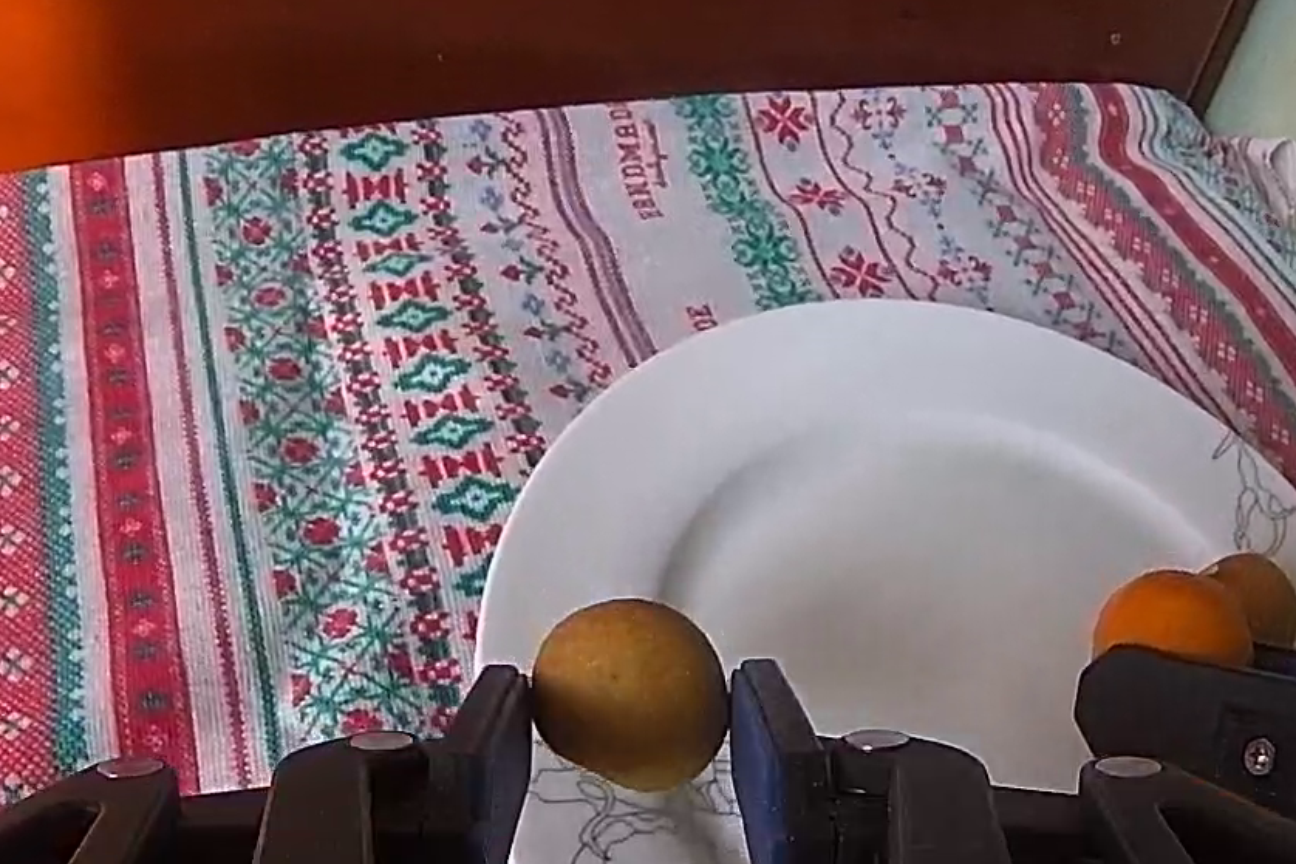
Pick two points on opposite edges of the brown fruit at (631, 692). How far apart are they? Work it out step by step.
Physical size ≈ 2.4 cm
Edges: (594, 771), (672, 609)
Size in the image = √((672 − 594)² + (771 − 609)²) = 180 px
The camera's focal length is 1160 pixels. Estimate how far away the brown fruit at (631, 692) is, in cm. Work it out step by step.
Depth = focal length × physical size / size in the image = 1160 × 2.4 / 180 = 15.5 cm
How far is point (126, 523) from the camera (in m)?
0.21
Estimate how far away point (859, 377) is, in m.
0.26
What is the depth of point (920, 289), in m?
0.30
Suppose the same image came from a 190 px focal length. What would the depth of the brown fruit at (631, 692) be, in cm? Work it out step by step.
Depth = focal length × physical size / size in the image = 190 × 2.4 / 180 = 2.5 cm
